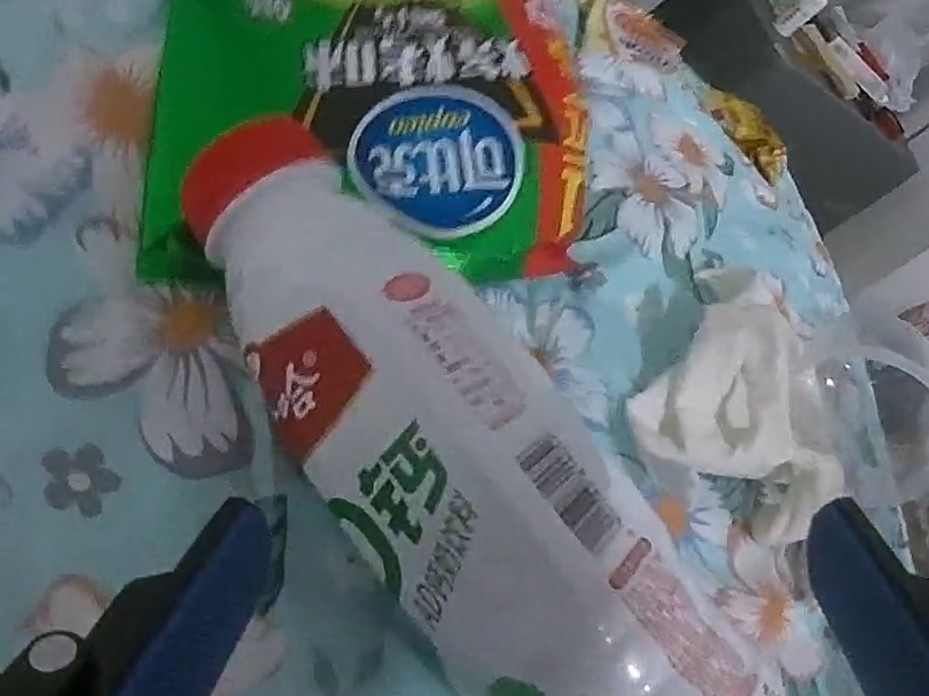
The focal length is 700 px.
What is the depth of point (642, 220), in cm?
30.0
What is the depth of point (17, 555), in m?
0.112
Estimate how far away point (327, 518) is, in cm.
16.2
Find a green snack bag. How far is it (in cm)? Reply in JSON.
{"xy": [348, 32], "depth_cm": 23.4}
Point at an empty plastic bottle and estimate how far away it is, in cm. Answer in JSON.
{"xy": [485, 468], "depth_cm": 12.9}
